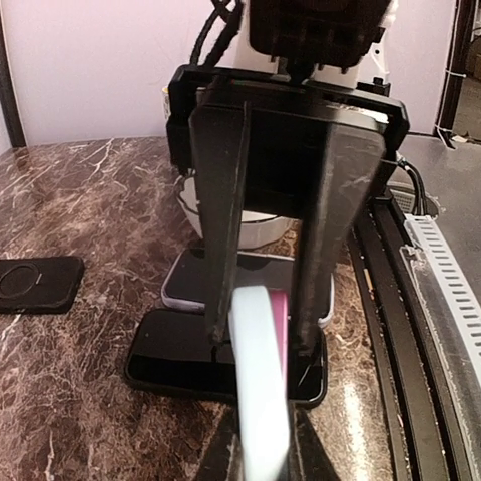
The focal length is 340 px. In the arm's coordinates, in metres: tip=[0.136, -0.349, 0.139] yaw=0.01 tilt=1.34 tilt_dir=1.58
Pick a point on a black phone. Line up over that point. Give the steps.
Black phone: at (172, 360)
Going straight down, the gripper lands at: (265, 424)
Gap right in the picture ≈ -0.066 m
Gap up in the picture ≈ 0.100 m
Picture right, in the arm's axes = (cos(yaw), sin(yaw)) = (cos(0.01), sin(0.01)) = (1.000, 0.010)
Picture up, in the arm's axes = (-sin(yaw), cos(yaw)) = (-0.010, 1.000)
Move = gap right * picture right + gap up * picture up = -0.066 * (1.000, 0.010) + 0.100 * (-0.010, 1.000) = (-0.067, 0.099) m
New position = tip + move = (0.136, -0.349) + (-0.067, 0.099) = (0.069, -0.250) m
Length of the move = sqrt((-0.067)^2 + 0.099^2) = 0.120 m
Lined up before the move (within 0.02 m)? 0.120 >= 0.02, so no
